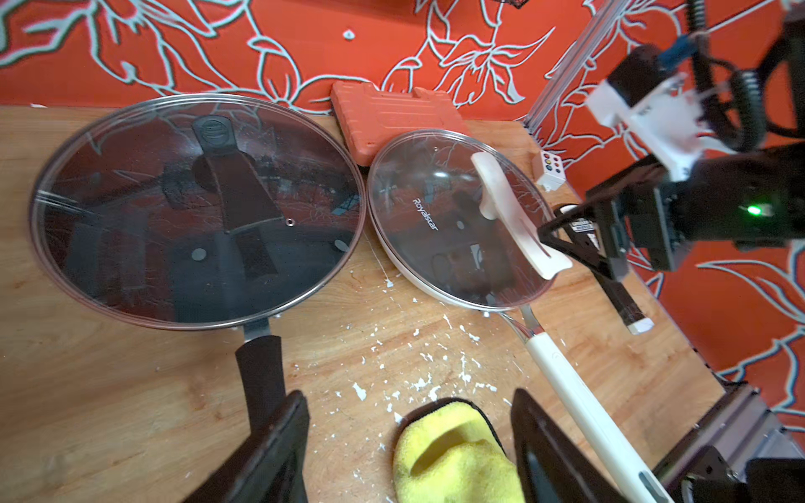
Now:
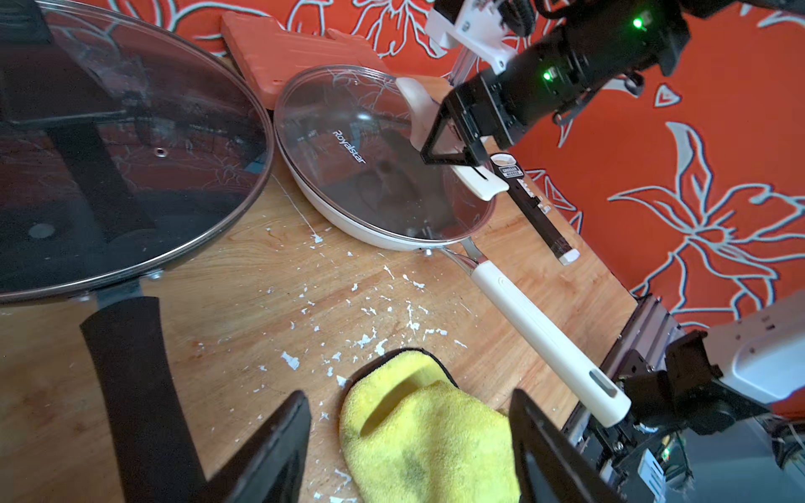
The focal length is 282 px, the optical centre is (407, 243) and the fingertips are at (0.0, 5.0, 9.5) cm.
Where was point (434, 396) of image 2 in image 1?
[478, 454]
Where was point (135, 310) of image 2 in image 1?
[268, 346]
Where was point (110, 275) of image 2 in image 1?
[254, 317]
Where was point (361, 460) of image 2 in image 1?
[409, 497]
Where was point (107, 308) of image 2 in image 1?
[251, 342]
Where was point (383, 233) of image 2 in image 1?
[448, 296]
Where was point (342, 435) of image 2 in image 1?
[395, 469]
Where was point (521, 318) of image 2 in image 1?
[571, 398]
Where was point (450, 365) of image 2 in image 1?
[496, 422]
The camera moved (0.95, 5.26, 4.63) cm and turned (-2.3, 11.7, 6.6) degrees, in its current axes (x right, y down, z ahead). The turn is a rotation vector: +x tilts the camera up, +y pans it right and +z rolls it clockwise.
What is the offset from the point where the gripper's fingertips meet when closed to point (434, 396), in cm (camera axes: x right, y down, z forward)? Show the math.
Match in image 1: (478, 454)
Lens distortion: small, but non-square pixels can throw off triangulation
Estimated depth ≈ 27.2 cm
Right of the camera ≈ 2.6 cm
Down from the camera ≈ 13.8 cm
From the fingertips = (right, down, depth) − fingertips = (2.6, 13.8, 27.2) − (0.0, 5.0, 9.5) = (2.6, 8.8, 17.7) cm
Is that point where the fingertips would close? no
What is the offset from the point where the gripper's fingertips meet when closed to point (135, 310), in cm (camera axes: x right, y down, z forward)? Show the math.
Match in image 1: (268, 346)
Lens distortion: small
Corrected for the turn = (268, 346) rotated by (2.3, -11.7, -6.6) degrees = (205, 366)
Disparity in x = 205 − 135 = 70 px
Pixels from centre = 205 − 407 = -202 px
Depth = (focal length × move right − pixels from centre × move ahead) / disparity = (282 × 0.95 − (-202) × 4.63) / 70 = (267.9 − (-935.26)) / 70 = 1203.16 / 70 = 17.2 cm
Right of the camera ≈ -16.7 cm
Down from the camera ≈ 3.8 cm
From the fingertips = (right, down, depth) − fingertips = (-16.7, 3.8, 17.2) − (0.0, 5.0, 9.5) = (-16.7, -1.2, 7.7) cm
Is that point where the fingertips would close? no
